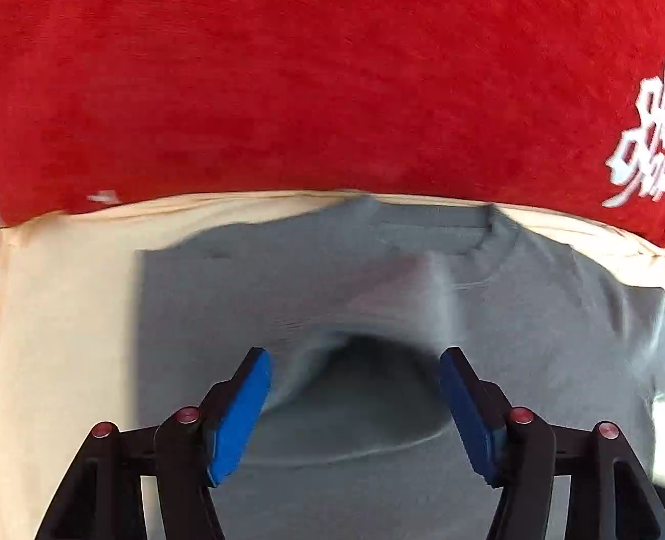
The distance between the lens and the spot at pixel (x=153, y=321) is 197 millimetres.
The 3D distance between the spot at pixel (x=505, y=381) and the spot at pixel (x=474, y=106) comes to 190 millimetres.
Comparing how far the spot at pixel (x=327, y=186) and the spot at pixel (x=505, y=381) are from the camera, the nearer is the spot at pixel (x=505, y=381).
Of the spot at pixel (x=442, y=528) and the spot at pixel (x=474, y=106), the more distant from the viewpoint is the spot at pixel (x=474, y=106).
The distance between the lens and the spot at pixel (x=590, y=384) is 177 millimetres.
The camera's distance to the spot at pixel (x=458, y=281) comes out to 232 millimetres.
